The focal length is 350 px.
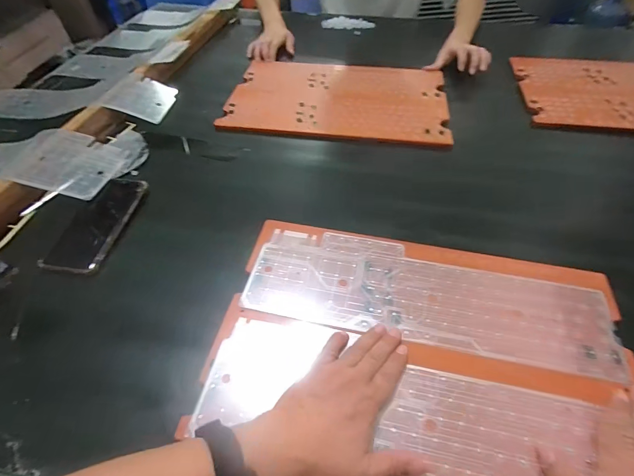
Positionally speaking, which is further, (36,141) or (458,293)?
(36,141)

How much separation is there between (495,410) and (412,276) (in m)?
0.160

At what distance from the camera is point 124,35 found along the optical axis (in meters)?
0.966

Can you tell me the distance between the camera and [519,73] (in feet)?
2.451

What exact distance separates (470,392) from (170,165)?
0.533 meters

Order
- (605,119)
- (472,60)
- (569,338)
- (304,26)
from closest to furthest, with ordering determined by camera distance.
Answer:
(569,338)
(605,119)
(472,60)
(304,26)

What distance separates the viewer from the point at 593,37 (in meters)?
1.917

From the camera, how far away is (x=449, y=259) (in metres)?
0.441

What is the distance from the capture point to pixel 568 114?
64.4 centimetres

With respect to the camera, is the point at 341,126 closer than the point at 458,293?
No

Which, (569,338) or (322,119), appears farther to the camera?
(322,119)

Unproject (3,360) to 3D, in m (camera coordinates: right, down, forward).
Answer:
(-0.337, 0.132, 0.374)

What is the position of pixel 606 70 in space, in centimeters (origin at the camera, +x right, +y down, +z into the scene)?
(62.2, -36.0, 74.7)

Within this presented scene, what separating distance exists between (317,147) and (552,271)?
395mm

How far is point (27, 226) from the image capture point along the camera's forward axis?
49.5 centimetres

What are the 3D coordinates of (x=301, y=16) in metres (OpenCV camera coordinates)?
(-0.045, -0.666, 1.047)

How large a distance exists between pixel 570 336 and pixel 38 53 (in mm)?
1317

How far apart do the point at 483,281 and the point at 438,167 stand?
23.9cm

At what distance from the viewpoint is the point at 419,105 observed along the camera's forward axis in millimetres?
665

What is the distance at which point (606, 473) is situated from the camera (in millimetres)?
283

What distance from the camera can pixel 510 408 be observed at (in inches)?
13.05

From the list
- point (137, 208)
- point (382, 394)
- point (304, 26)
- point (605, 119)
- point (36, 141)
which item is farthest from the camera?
point (304, 26)

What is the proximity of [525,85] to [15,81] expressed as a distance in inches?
48.16
